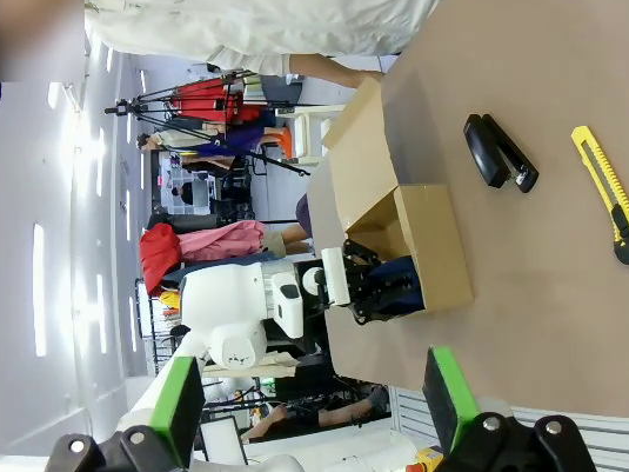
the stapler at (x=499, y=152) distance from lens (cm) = 44.9
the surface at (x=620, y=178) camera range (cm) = 33.1
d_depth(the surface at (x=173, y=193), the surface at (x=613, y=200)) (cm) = 606.1
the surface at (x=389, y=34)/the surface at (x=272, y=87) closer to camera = surface at (x=389, y=34)
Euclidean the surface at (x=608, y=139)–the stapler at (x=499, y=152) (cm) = 13.4
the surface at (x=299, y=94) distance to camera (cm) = 435.3
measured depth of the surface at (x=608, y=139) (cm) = 33.9
